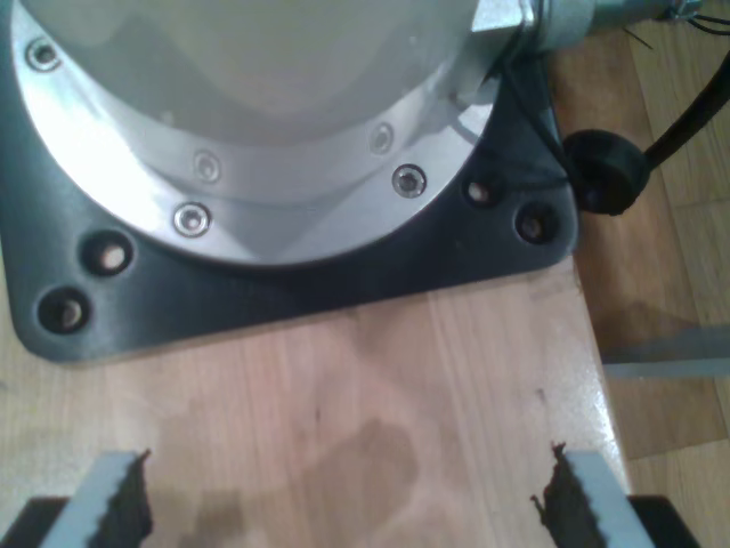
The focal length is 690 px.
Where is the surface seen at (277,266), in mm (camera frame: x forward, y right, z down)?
(163, -21, -3)

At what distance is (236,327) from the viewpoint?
0.18m

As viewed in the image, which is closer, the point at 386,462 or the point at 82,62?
the point at 82,62

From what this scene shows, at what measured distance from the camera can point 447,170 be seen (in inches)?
6.63

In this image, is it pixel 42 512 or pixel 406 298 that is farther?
pixel 406 298

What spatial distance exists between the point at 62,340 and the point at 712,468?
3.516ft

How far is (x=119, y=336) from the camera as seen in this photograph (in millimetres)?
174

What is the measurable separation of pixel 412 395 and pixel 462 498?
29 millimetres

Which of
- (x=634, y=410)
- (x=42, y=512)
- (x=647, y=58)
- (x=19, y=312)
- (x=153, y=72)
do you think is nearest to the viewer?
(x=153, y=72)

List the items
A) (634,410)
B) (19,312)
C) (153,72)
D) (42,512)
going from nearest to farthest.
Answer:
(153,72), (42,512), (19,312), (634,410)

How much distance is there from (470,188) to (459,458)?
71 millimetres

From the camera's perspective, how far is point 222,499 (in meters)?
0.18

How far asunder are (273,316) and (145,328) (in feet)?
0.11

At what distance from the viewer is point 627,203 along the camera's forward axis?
194 mm

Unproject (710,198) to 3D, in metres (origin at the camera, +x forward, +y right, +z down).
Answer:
(1.122, 0.550, -0.130)

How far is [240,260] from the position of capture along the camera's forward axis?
0.16 meters

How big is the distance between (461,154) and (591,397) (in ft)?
0.25

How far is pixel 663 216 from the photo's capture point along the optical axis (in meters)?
1.11

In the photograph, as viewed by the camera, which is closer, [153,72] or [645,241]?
[153,72]

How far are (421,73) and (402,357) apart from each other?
0.11 m

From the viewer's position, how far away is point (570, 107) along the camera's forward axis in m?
1.12

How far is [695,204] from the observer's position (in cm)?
111.8

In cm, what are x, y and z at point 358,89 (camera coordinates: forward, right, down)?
(8.6, -0.1, -2.3)
